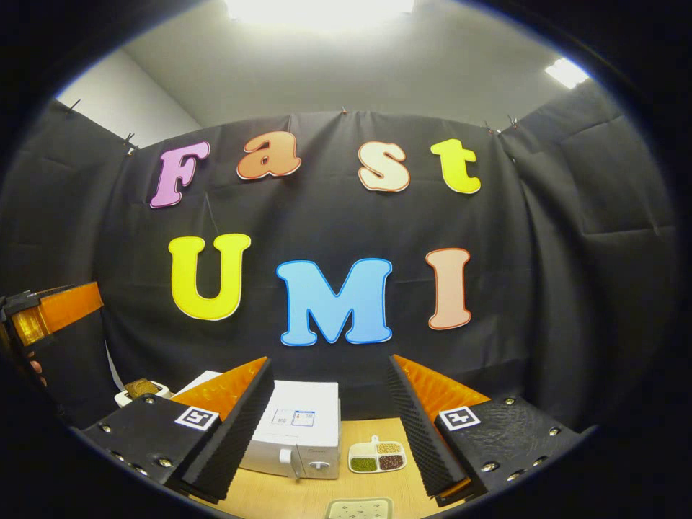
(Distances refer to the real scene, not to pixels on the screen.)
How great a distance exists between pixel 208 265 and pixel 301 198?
15.24 inches

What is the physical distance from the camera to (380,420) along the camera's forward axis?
0.616 meters

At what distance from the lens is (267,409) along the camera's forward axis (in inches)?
15.54

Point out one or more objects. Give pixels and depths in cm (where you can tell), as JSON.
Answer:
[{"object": "microwave", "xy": [298, 432], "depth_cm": 32.5}, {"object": "tabletop", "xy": [295, 497]}, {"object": "divided food tray", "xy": [378, 457]}, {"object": "pale dish", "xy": [359, 509]}]

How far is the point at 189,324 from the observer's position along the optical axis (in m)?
0.603

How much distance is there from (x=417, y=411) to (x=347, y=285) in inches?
23.50

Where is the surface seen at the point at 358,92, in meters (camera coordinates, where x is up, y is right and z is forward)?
(1.705, 0.147, 1.544)

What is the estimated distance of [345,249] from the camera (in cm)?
68.9

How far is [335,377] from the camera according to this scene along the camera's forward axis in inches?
24.88

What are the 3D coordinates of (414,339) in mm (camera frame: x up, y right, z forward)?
(-282, 220, 664)

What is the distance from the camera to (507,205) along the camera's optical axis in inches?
29.19

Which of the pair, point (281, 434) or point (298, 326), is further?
point (298, 326)

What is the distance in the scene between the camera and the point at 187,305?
605 mm

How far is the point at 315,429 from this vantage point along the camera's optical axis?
0.341m

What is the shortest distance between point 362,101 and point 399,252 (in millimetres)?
1878

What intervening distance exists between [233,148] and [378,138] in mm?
567

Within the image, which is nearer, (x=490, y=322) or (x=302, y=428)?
(x=302, y=428)

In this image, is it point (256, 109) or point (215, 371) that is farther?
point (256, 109)
